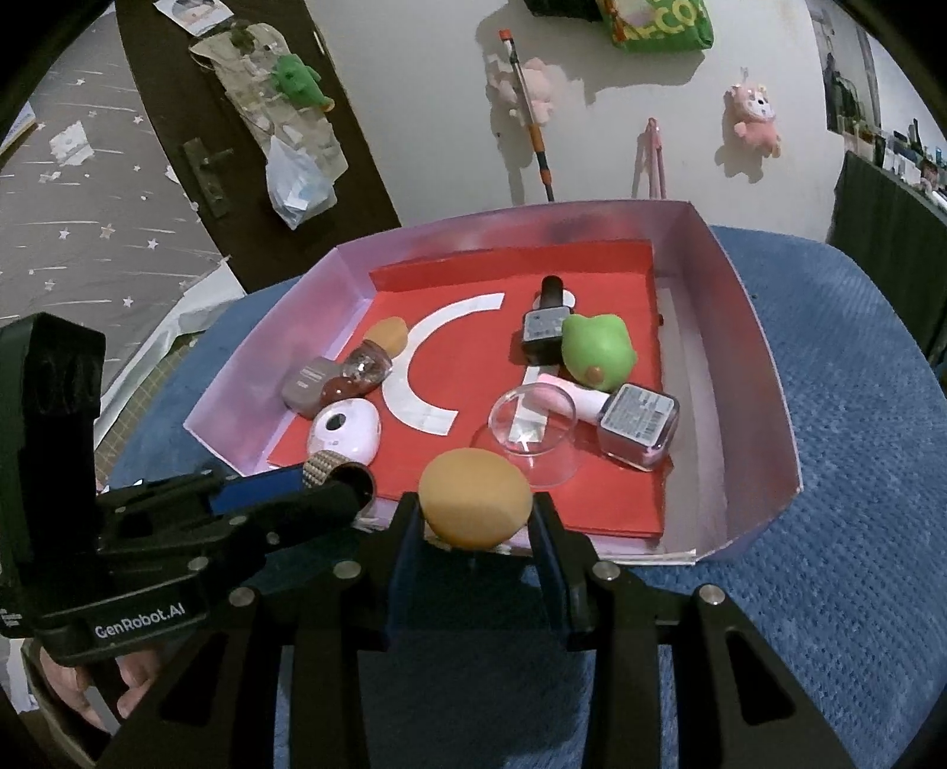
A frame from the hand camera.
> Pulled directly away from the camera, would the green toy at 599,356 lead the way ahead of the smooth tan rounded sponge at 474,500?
Yes.
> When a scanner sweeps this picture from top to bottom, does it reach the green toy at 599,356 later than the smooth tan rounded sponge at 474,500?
No.
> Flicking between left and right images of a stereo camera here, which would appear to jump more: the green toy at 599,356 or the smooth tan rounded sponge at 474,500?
The smooth tan rounded sponge.
